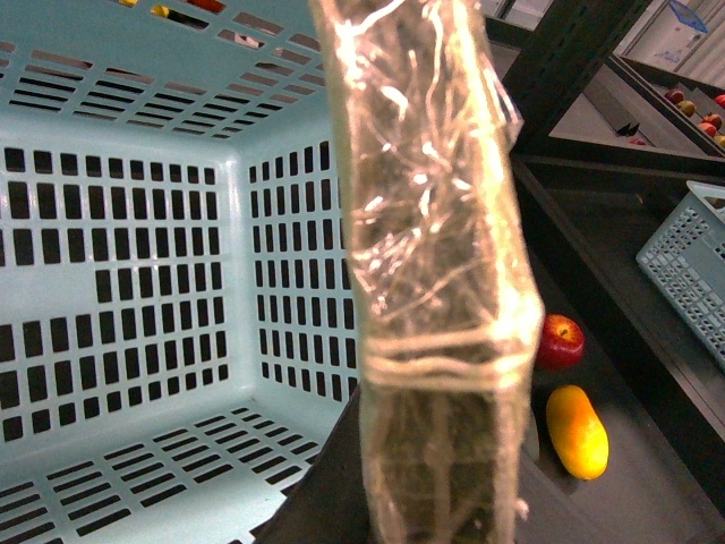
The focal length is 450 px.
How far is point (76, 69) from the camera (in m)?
0.211
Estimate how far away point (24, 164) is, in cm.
25.7
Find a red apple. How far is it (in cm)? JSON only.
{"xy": [559, 342], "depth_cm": 65.2}
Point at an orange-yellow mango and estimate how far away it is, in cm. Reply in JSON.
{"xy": [577, 430], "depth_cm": 58.4}
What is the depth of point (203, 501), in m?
0.241
